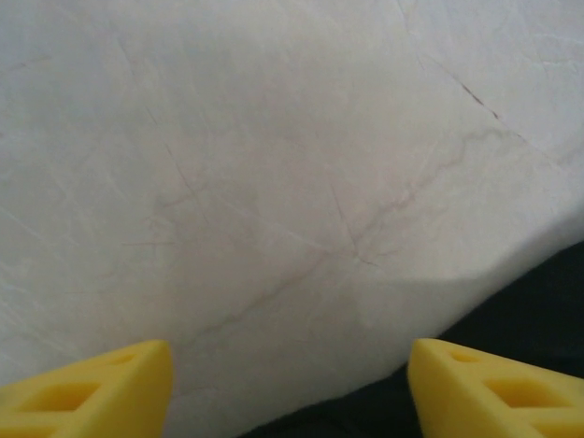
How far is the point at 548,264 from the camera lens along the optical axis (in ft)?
0.420

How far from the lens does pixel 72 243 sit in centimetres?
9.8

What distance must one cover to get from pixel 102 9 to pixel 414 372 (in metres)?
0.126

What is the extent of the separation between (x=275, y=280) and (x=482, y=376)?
59 mm

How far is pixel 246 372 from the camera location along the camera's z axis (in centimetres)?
10.9

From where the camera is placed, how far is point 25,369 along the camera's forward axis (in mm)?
96

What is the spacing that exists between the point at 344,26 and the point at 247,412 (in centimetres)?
12.2

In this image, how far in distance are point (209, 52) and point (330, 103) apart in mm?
39

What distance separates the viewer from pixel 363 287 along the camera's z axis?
0.384ft

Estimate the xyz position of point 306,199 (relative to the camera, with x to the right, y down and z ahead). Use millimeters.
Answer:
(5, -6, 113)

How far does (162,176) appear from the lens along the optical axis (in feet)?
0.339

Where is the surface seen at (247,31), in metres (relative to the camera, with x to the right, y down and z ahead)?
(-0.013, -0.056, 0.108)

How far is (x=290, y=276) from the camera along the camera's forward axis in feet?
0.366

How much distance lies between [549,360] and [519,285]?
2.8 centimetres

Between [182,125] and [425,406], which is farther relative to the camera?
[182,125]

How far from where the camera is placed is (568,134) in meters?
0.134

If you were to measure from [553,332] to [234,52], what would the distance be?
0.125 meters

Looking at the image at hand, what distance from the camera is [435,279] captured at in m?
0.123

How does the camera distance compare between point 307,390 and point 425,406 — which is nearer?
point 425,406

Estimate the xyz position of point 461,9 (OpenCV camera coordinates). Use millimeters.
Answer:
(57, -71, 124)

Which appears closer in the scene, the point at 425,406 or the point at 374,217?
the point at 425,406
